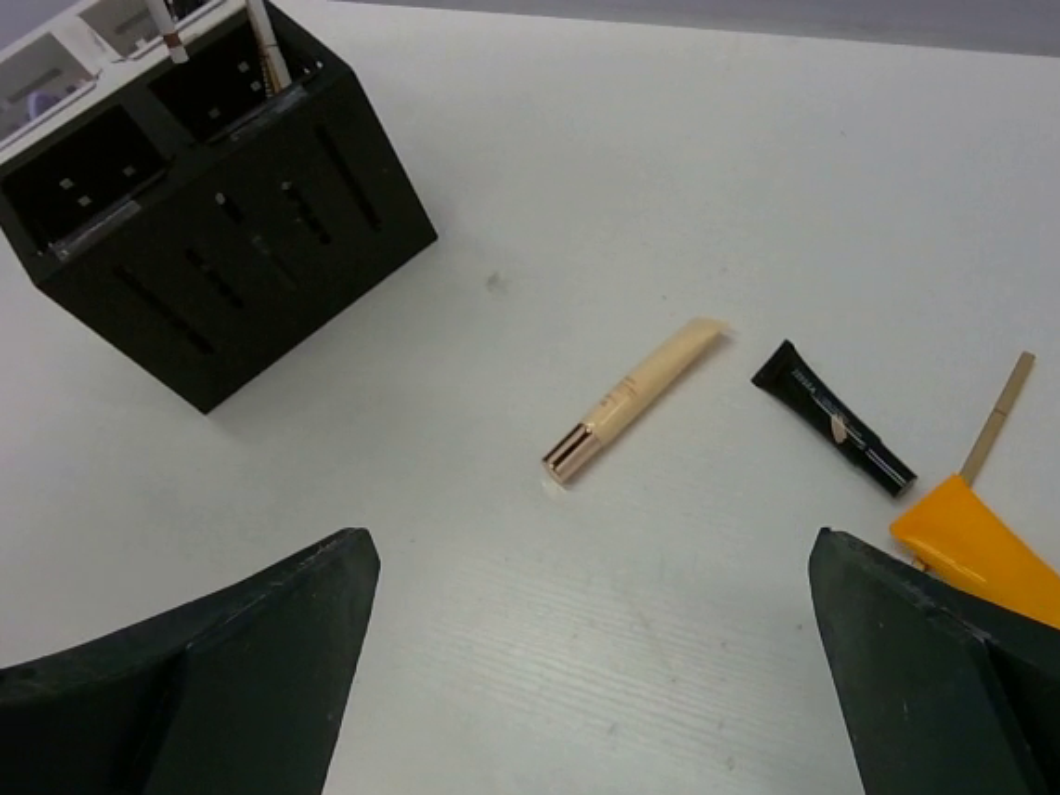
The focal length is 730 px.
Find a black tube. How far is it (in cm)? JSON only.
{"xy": [834, 418], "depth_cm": 35.6}
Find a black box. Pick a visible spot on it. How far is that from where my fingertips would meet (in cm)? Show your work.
Where the fingertips would meet: pixel (587, 545), depth ≈ 14.9 cm
Black box: pixel (206, 207), depth ≈ 36.9 cm
Forward = object depth - fingertip depth = 36.9 - 14.9 = 22.0 cm
Right of the fingertips ≈ -19.4 cm
Down from the fingertips ≈ -14.1 cm
Total distance = √(forward² + right² + down²) = √(22.0² + (-19.4)² + (-14.1)²) = 32.5 cm
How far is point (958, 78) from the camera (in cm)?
46.7
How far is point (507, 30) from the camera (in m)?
0.58
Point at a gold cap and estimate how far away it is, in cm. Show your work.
Location: (572, 452)
Opposite edges: (551, 474), (592, 433)
Size in pixels = √((592 - 551)² + (474 - 433)²) = 58 px
True size ≈ 3.0 cm
Distance = focal length × true size / size in pixels = 730 × 3.0 / 58 = 37.8 cm
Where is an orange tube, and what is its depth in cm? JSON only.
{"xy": [1003, 560], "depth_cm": 31.2}
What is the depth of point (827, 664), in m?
0.32
